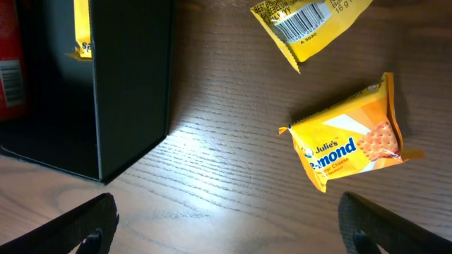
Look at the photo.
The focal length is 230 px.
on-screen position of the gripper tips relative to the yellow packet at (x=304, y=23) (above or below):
below
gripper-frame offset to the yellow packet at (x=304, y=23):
right by 1.7 in, up by 2.8 in, forward by 2.6 in
